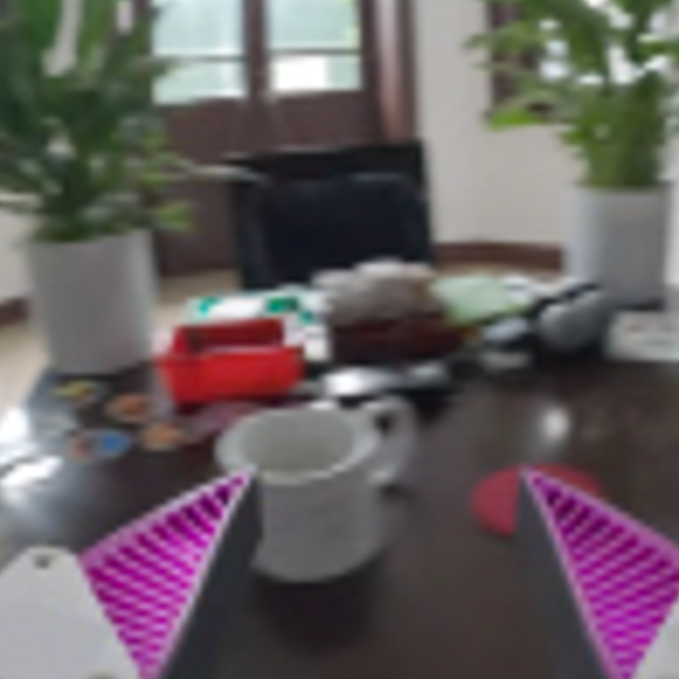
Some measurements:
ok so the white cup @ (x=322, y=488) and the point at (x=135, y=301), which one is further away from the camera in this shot The point at (x=135, y=301)
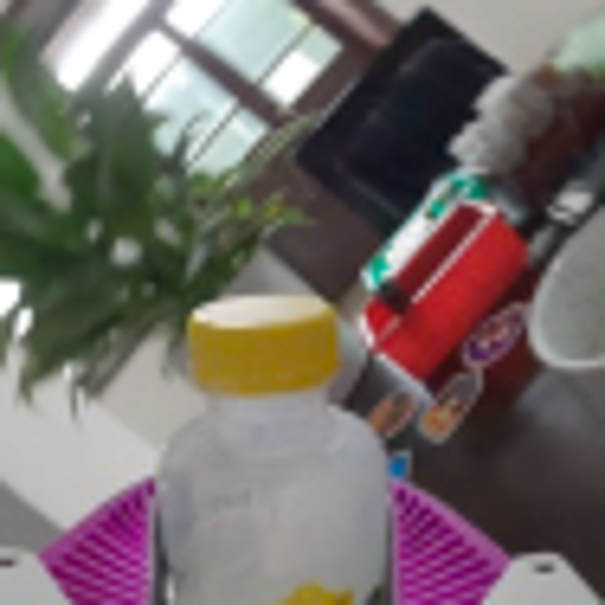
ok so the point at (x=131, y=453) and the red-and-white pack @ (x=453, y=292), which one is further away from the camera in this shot The point at (x=131, y=453)
